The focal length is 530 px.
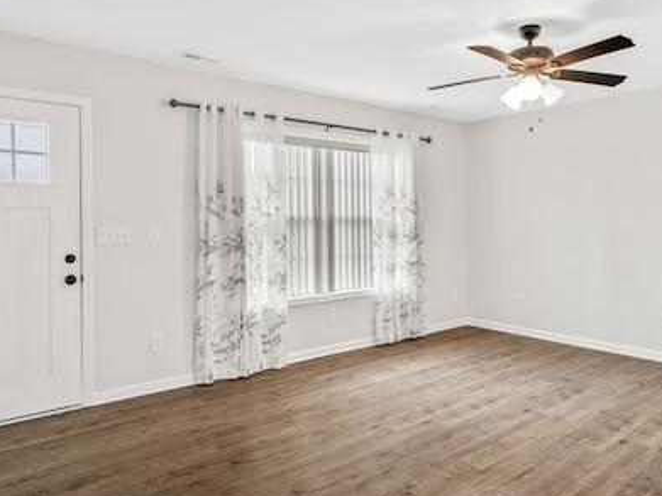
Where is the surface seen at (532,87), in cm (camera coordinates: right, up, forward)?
(135, 108, 334)

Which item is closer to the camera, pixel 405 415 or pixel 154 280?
pixel 405 415

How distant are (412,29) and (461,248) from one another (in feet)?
11.9

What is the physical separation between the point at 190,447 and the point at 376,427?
3.78 ft

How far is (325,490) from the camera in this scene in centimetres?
273

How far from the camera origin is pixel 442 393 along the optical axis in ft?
13.4

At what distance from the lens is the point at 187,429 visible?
11.9 ft

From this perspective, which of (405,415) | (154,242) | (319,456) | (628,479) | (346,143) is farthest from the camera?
(346,143)

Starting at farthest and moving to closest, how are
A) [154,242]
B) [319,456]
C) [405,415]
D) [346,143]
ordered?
1. [346,143]
2. [154,242]
3. [405,415]
4. [319,456]

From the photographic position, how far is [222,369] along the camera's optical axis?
183 inches

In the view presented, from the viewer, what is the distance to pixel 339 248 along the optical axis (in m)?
5.55

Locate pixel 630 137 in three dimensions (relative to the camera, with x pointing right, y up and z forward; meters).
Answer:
(2.92, 1.07, 4.79)

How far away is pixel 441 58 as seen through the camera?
3991 millimetres

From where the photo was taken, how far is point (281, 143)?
4.89m

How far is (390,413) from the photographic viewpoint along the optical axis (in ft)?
12.2

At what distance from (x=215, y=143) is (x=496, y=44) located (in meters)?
2.40

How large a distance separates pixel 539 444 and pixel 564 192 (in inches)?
126

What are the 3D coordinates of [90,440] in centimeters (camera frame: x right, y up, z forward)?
(-147, -119, 350)

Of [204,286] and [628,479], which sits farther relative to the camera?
[204,286]

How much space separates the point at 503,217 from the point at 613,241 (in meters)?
1.36

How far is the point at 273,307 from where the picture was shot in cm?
490

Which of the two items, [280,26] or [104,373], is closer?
[280,26]

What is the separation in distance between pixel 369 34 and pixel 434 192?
2.98 m
